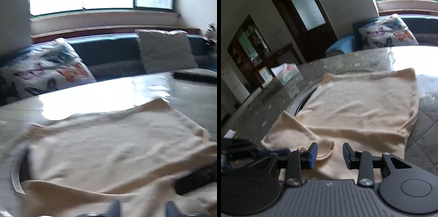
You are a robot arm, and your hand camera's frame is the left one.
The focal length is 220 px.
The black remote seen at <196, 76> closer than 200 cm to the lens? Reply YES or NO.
YES

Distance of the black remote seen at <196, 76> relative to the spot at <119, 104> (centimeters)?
Approximately 32.8 cm.

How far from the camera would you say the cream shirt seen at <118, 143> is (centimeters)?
The camera is 34.0 cm from the cream shirt seen at <118, 143>.

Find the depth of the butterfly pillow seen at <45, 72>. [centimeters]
Roughly 152.8 cm from the viewpoint.

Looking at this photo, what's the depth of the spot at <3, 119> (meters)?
I'd say 0.483 m.

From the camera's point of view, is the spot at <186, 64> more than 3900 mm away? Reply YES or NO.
NO

